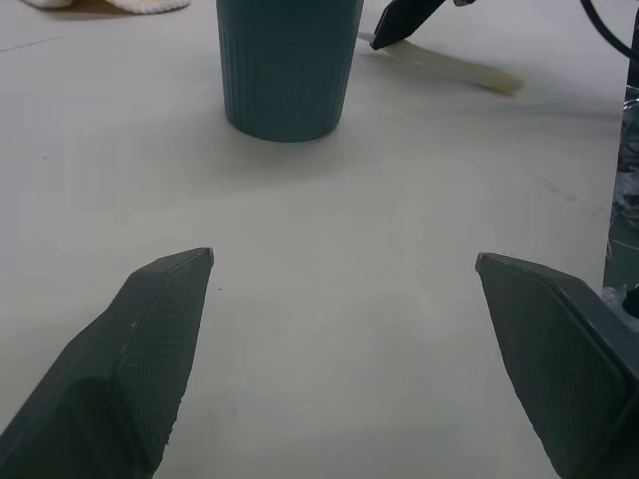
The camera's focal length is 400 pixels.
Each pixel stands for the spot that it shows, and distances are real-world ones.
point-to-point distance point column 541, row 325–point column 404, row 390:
47 mm
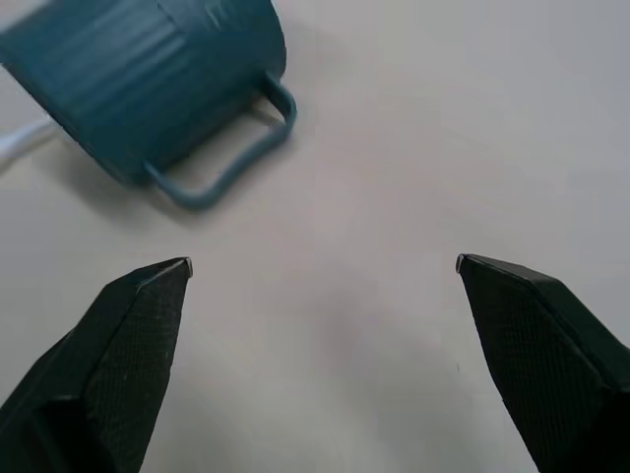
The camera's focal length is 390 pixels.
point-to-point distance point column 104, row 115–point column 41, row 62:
27 mm
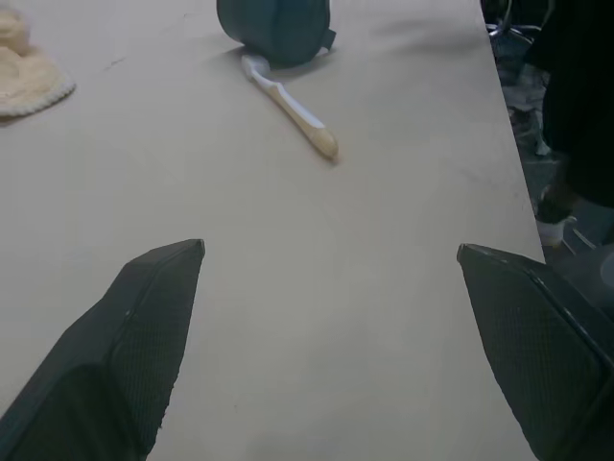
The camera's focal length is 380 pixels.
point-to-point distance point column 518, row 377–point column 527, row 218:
154 mm
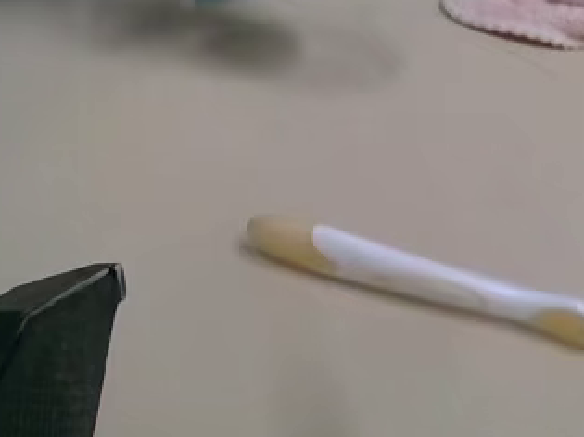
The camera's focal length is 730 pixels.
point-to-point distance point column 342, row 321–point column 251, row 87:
154 mm
